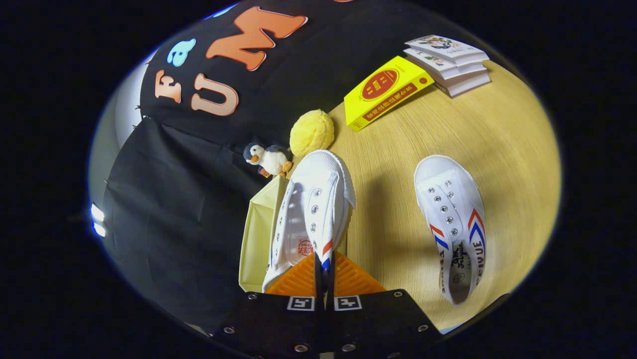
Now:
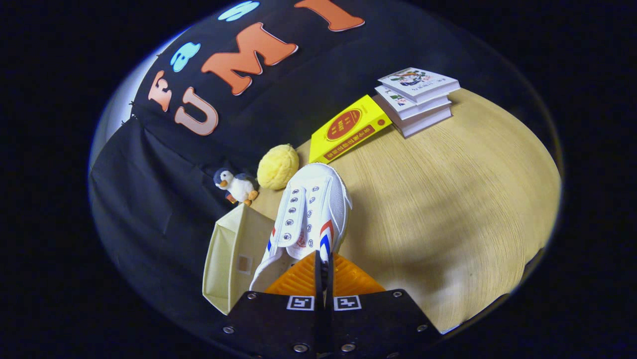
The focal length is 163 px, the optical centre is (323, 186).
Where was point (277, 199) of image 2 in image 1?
hidden
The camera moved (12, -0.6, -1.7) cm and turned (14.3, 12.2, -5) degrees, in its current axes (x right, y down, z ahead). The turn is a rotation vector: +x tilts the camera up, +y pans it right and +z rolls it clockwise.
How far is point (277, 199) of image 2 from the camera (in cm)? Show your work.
Same point in image 1: hidden, so can't triangulate
Depth by eye ≈ 57.0 cm
